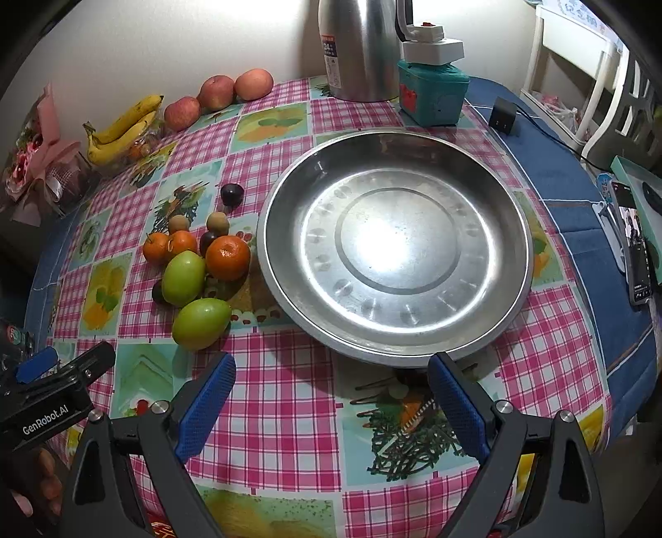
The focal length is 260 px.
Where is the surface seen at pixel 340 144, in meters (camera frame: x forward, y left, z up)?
(0.235, -0.011, 0.146)

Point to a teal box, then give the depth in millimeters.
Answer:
(432, 97), 233 millimeters

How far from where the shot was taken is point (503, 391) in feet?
0.46

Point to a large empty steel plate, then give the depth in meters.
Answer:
(396,339), 0.176 meters

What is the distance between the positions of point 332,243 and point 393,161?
0.12m

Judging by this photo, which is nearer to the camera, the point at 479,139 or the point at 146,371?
the point at 146,371

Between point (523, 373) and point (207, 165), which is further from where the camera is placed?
point (207, 165)

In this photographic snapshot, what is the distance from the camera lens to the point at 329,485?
130mm

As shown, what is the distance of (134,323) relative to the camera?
0.714 feet

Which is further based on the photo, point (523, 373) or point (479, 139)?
point (479, 139)

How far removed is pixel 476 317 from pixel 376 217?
4.90 inches

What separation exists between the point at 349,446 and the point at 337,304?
4.19 inches

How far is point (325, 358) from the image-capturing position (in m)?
0.18

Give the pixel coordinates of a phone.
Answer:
(635,248)

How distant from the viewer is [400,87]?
266 mm

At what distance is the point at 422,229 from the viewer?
21.6cm

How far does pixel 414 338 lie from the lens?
0.17 metres

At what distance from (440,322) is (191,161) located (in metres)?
0.39

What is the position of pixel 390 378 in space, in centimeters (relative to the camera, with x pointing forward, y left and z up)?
(16.4, -4.2, -6.5)

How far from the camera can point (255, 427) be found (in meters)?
0.16
